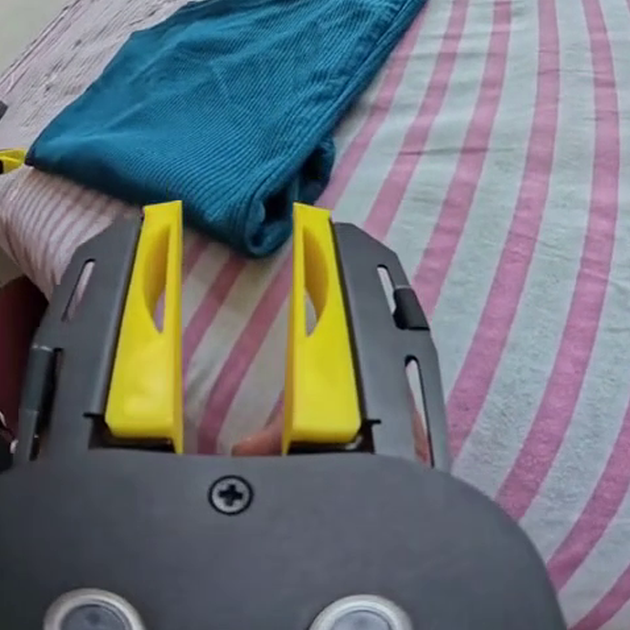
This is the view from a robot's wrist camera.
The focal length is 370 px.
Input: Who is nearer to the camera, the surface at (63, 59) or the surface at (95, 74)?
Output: the surface at (95, 74)
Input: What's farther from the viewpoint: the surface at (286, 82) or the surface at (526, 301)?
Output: the surface at (286, 82)
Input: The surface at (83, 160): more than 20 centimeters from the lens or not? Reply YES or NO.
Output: YES
